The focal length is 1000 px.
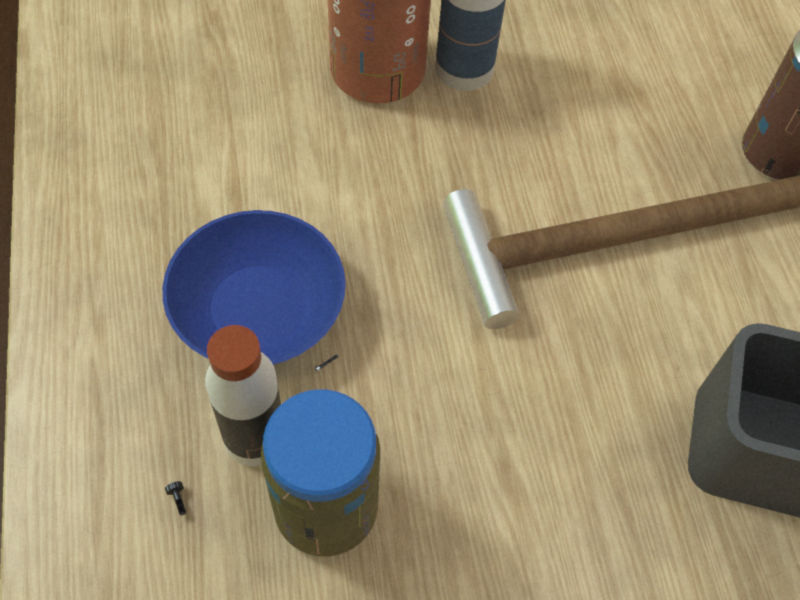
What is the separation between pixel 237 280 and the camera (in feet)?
2.450

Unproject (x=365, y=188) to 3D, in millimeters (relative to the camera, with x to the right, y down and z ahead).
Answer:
(-28, -89, 798)

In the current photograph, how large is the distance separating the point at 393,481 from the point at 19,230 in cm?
35.0

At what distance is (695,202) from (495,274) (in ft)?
0.567

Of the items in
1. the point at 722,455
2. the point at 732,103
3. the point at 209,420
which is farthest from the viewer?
the point at 732,103

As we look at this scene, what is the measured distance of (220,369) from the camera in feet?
1.854

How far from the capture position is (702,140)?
83.4 cm

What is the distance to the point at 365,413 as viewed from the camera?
22.47 inches

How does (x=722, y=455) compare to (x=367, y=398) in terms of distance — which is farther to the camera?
(x=367, y=398)

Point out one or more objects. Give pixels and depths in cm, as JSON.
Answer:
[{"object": "hammer", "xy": [591, 235], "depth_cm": 75.4}, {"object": "jar", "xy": [322, 471], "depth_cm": 55.2}]

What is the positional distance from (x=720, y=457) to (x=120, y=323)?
1.404 ft

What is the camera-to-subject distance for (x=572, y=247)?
75.4 cm

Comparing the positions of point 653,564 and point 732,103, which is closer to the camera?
point 653,564

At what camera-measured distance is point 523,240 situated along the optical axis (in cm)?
74.8

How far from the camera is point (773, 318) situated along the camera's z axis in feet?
2.465

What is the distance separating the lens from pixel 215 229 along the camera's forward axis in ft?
2.422

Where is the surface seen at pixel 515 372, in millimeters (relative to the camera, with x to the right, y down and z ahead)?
(84, 52, 722)

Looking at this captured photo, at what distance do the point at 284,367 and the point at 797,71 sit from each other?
1.412 feet
